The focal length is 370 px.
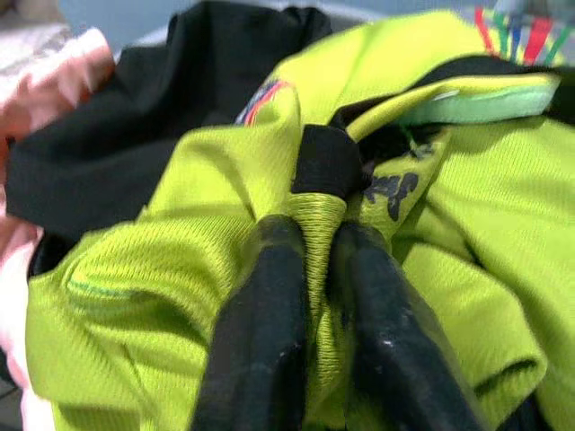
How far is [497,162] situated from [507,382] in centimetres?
6.6

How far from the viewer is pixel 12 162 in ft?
0.53

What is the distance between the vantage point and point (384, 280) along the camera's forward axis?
0.214 feet

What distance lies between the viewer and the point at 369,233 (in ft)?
0.27

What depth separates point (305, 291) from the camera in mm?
67

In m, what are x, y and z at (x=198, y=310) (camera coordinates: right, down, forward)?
(-0.024, 0.025, 0.094)

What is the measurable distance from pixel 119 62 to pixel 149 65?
16 millimetres

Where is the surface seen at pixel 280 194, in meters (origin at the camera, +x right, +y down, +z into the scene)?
(-0.003, -0.006, 0.104)

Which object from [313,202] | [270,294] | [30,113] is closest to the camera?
[270,294]

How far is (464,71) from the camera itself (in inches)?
4.71

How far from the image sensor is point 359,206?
0.10m

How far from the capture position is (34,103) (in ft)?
0.55

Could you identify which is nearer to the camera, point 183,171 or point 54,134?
point 183,171

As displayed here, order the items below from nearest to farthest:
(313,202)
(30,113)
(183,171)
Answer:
(313,202) < (183,171) < (30,113)

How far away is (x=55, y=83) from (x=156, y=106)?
0.05 m

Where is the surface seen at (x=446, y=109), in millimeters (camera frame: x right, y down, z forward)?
(49, -33, 113)

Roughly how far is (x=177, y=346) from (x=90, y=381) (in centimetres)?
2.6

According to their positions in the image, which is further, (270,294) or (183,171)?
(183,171)

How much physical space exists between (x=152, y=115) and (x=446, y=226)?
0.509 feet

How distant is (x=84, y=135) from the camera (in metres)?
0.17

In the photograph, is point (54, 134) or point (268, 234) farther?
point (54, 134)

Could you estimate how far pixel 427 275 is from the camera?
104 millimetres
